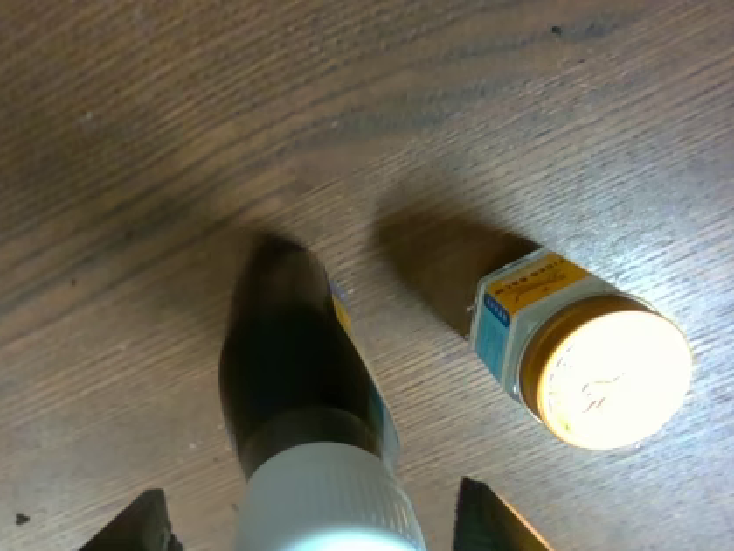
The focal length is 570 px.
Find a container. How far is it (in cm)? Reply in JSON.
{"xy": [577, 347], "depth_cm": 13.4}
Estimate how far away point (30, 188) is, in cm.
16.7
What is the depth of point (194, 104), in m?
0.160
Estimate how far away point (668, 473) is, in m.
0.212
